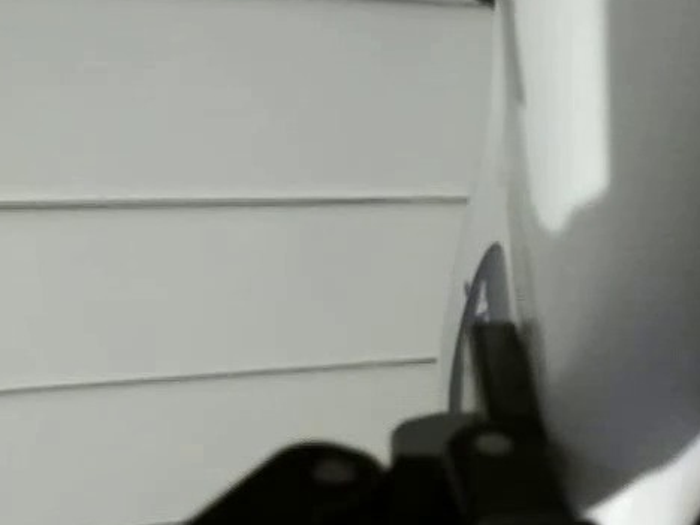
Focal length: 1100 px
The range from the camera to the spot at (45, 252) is 35 cm.
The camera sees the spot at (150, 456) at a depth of 41 cm.
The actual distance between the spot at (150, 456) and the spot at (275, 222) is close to 11 cm.
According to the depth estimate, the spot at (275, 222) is 37 cm from the camera.
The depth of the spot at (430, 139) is 37 cm.
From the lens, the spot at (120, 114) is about 33 cm away.
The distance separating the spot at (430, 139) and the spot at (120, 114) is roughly 10 cm.
